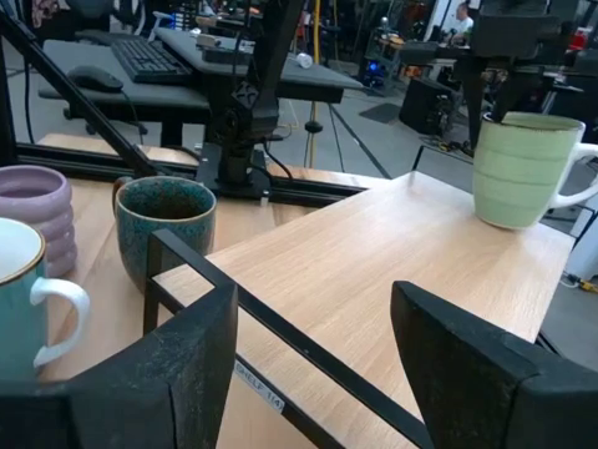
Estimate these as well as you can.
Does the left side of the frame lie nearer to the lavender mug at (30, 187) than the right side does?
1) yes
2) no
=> 1)
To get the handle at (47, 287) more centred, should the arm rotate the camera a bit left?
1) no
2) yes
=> 2)
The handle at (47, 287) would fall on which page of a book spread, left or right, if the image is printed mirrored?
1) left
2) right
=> 2)
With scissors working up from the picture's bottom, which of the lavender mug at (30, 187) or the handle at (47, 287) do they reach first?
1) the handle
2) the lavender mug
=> 1)
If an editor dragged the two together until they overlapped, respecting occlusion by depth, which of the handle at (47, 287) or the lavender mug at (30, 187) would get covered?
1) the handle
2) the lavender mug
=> 2)
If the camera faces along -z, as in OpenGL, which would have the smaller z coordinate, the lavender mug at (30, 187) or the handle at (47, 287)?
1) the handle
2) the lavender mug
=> 2)
